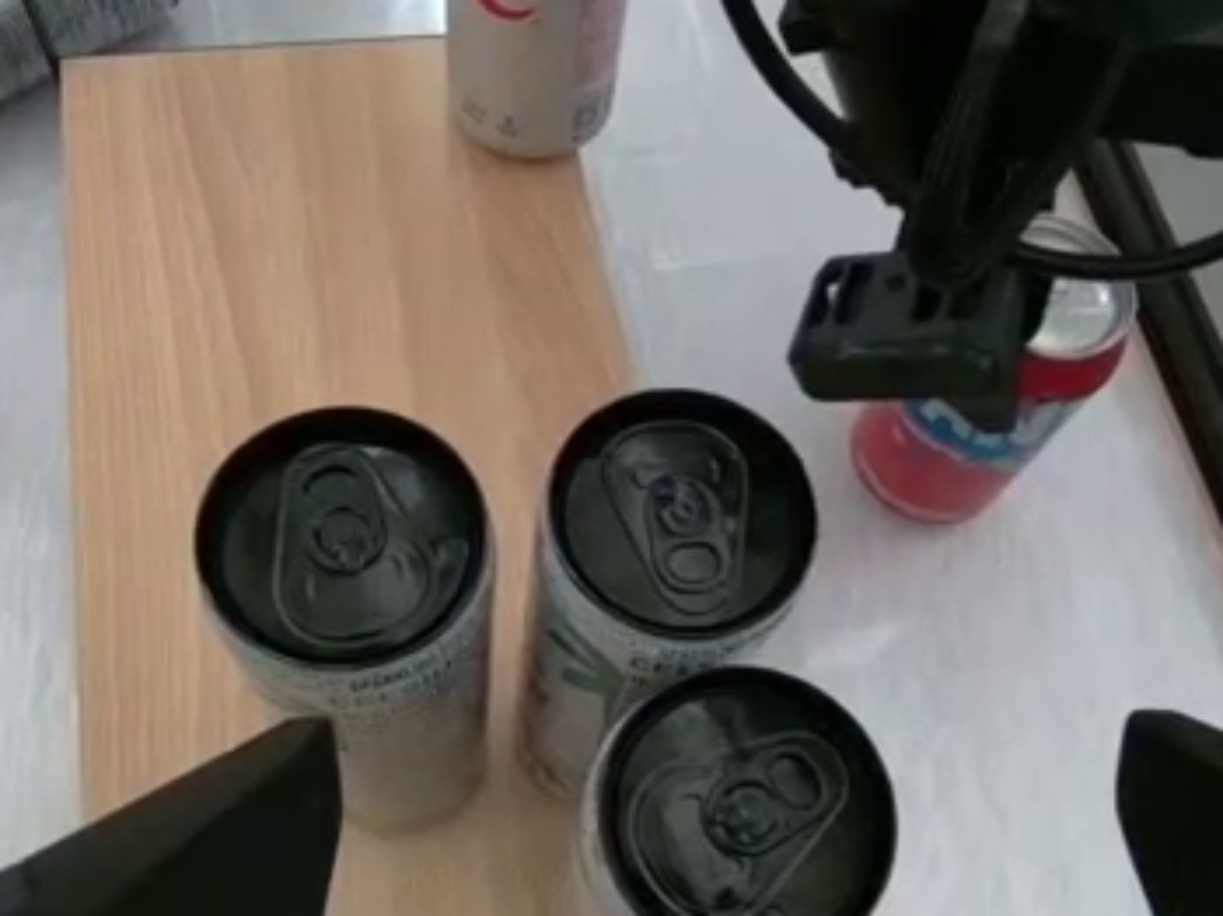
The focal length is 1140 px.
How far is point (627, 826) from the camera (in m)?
0.200
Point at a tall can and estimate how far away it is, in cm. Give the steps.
Position in the image: (676, 543)
Endpoints: (549, 472), (705, 665)
Size in the image = √((705 − 549)² + (665 − 472)²) = 248 px
True size ≈ 4.9 cm
Distance from the camera = focal length × true size / size in the image = 1140 × 4.9 / 248 = 22.5 cm
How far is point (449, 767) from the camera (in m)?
0.297
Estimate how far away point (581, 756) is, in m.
0.286
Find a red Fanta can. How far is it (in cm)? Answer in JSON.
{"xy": [941, 463], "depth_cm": 40.6}
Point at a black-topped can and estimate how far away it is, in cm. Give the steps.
Position in the image: (340, 512)
Endpoints: (221, 618), (490, 618)
Size in the image = 490 − 221 = 269 px
True size ≈ 5.1 cm
Distance from the camera = focal length × true size / size in the image = 1140 × 5.1 / 269 = 21.6 cm
